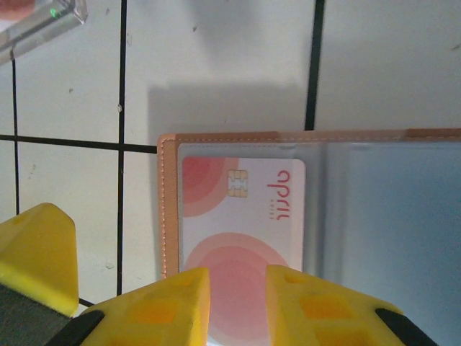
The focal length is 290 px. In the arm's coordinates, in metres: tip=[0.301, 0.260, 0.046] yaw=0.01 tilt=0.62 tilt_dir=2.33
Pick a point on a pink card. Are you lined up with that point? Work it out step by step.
Pink card: at (242, 205)
Where the gripper would land if lowered vertically: (264, 257)
Error right in the picture ≈ -0.009 m
Error up in the picture ≈ 0.022 m
Picture right, in the arm's axes = (cos(yaw), sin(yaw)) = (cos(0.01), sin(0.01)) = (1.000, 0.010)
Picture up, in the arm's axes = (-sin(yaw), cos(yaw)) = (-0.010, 1.000)
Move = error right · picture right + error up · picture up = -0.009 · (1.000, 0.010) + 0.022 · (-0.010, 1.000) = (-0.009, 0.022) m
New position = tip + move = (0.301, 0.260) + (-0.009, 0.022) = (0.292, 0.282) m
Length of the move = √((-0.009)² + 0.022²) = 0.024 m
Lined up (within 0.02 m)? 0.024 ≥ 0.02, so no
